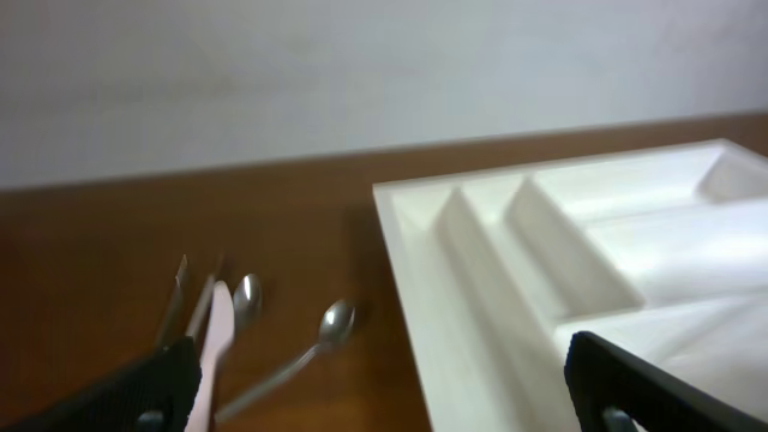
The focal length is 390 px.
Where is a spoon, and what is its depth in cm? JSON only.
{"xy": [246, 299], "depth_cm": 35.5}
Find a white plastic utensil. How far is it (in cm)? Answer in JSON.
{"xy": [220, 336], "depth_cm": 33.5}
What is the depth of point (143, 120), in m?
0.57
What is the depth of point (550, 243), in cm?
39.8
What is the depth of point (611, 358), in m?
0.08
